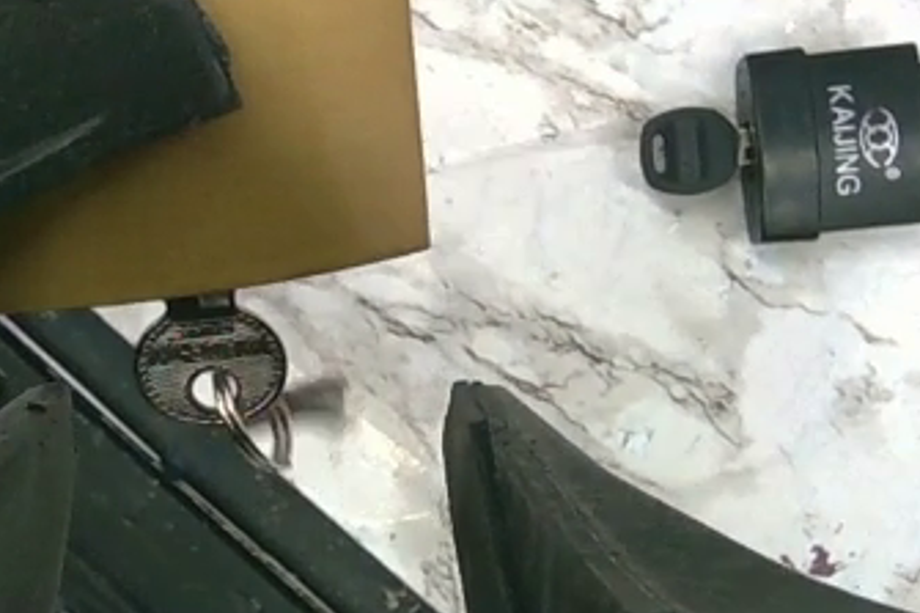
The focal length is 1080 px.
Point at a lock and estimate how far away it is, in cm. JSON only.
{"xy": [828, 149], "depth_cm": 30.6}
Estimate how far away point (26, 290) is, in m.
0.126
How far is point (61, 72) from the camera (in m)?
0.108
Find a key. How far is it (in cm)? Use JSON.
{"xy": [204, 336], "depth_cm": 13.6}
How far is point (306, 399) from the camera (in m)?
0.377
